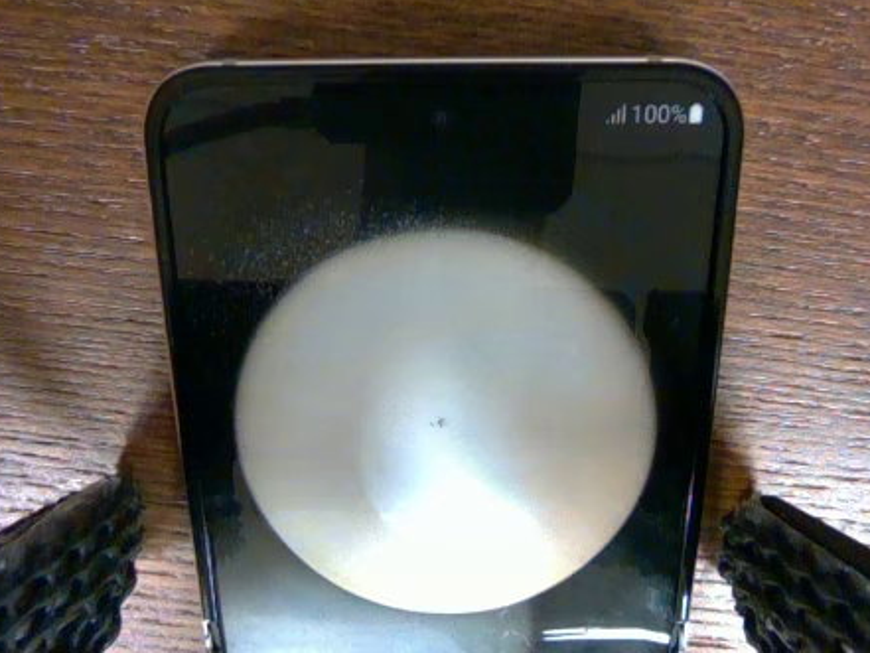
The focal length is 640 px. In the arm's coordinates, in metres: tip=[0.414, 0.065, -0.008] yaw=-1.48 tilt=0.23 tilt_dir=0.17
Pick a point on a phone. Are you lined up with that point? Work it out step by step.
Phone: at (561, 152)
Where the gripper would land: (440, 525)
Offset right in the picture ≈ 0.014 m
Offset up in the picture ≈ 0.054 m
Picture right, in the arm's axes = (cos(yaw), sin(yaw)) = (cos(-1.48), sin(-1.48)) = (0.091, -0.996)
Picture up, in the arm's axes = (-sin(yaw), cos(yaw)) = (0.996, 0.091)
Move = offset right × picture right + offset up × picture up = 0.014 × (0.091, -0.996) + 0.054 × (0.996, 0.091) = (0.055, -0.009) m
Goal = tip + move = (0.414, 0.065) + (0.055, -0.009) = (0.469, 0.056) m
Distance to move = √(0.055² + (-0.009)²) = 0.056 m
Lined up (within 0.02 m)? 0.056 ≥ 0.02, so no
